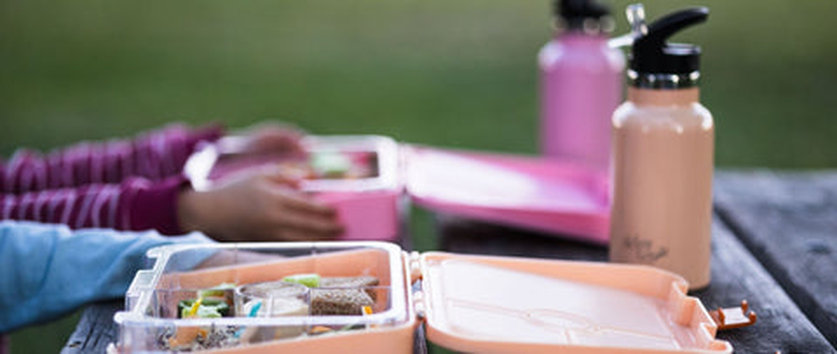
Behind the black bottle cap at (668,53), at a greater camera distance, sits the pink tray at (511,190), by 23.8 centimetres.
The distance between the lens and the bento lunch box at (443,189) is 117.7 centimetres.
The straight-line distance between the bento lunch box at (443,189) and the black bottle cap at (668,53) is 27.8 centimetres.
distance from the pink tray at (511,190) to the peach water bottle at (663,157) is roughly 25.2 centimetres
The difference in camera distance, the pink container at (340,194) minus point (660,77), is 18.7 centimetres.
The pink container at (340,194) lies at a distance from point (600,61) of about 28.6 centimetres.
